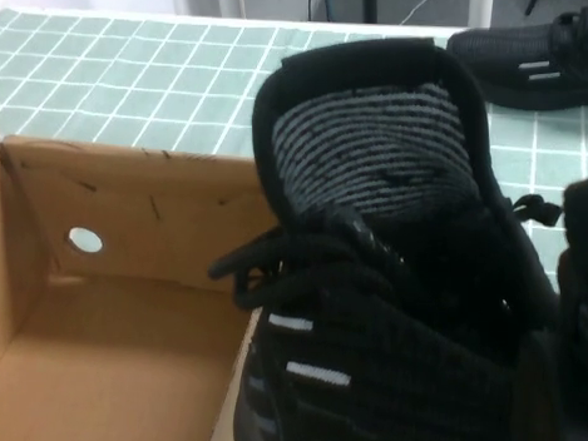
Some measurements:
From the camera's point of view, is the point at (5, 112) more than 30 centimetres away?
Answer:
yes
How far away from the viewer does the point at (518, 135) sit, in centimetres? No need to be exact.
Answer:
approx. 61 centimetres
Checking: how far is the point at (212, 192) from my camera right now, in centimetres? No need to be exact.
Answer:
approx. 47 centimetres
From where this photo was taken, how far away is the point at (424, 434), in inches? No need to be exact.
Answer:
approx. 6 inches
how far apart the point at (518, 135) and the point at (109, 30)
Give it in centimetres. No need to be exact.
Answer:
approx. 43 centimetres
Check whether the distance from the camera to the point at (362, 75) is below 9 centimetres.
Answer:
no
